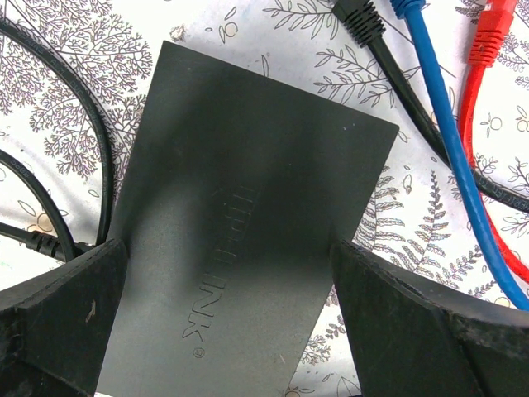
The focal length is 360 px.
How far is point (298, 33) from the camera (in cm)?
15.9
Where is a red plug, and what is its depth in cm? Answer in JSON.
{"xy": [495, 21], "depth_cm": 14.8}
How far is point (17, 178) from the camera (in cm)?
17.1
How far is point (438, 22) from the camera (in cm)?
15.8
